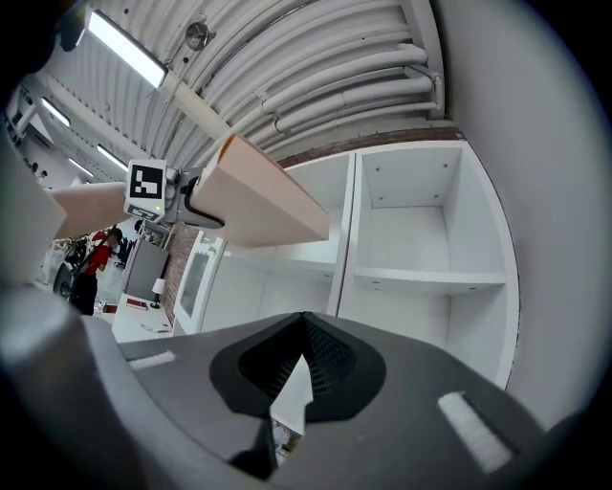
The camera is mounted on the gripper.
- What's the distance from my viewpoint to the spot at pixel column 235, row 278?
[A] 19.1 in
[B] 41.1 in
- [A]
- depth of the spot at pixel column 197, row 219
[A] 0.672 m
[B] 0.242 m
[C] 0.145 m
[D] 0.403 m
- [B]
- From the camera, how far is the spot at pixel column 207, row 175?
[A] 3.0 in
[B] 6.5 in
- [B]
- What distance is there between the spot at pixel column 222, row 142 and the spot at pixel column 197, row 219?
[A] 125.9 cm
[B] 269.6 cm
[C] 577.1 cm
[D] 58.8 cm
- [A]
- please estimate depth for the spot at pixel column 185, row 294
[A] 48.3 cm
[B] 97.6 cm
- [A]
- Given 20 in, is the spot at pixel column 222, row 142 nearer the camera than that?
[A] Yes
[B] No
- [B]
